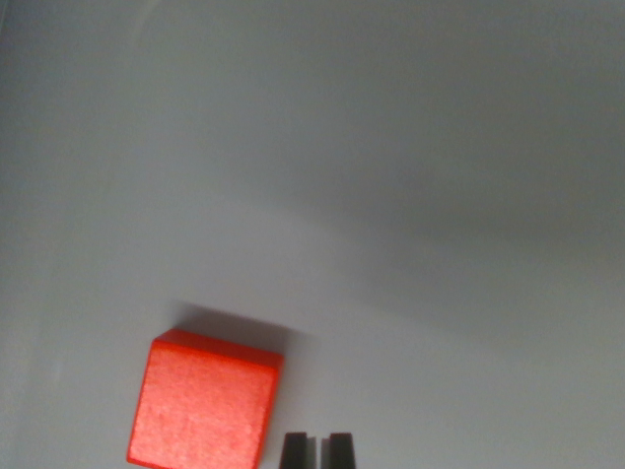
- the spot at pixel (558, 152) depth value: 22.0 centimetres.
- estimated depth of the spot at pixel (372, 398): 22.7 centimetres.
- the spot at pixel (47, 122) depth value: 23.0 centimetres.
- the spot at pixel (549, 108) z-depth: 22.0 centimetres.
